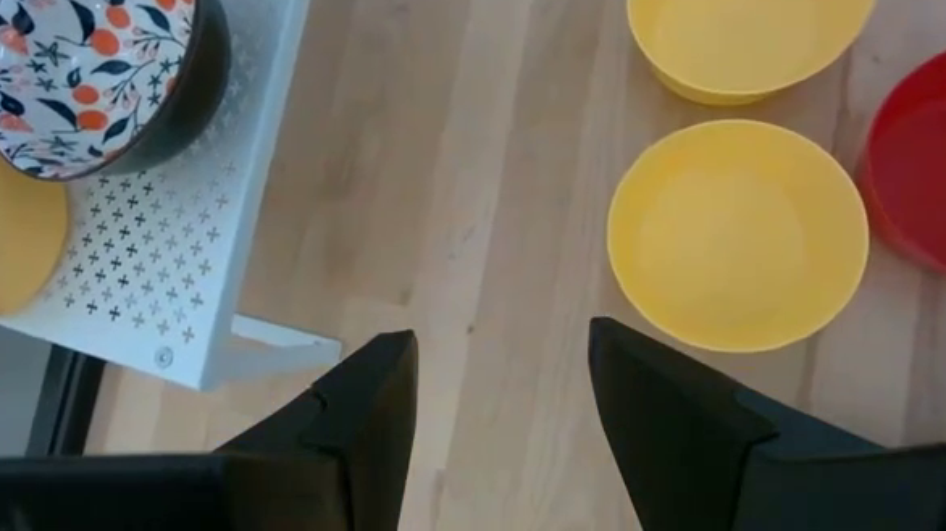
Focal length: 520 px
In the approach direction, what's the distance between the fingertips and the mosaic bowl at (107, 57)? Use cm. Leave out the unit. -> 17.1
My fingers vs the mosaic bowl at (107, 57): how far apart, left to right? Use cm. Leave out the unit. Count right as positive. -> -17.7
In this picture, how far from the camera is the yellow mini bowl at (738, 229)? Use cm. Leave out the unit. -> 30.5
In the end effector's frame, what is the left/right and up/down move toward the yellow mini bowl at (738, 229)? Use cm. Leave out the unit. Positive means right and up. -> (15.9, -4.0)
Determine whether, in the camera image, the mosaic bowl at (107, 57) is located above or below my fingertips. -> above
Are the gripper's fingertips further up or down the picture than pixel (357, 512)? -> up
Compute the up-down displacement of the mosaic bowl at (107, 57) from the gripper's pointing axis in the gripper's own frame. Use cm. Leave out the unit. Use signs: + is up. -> 5.6
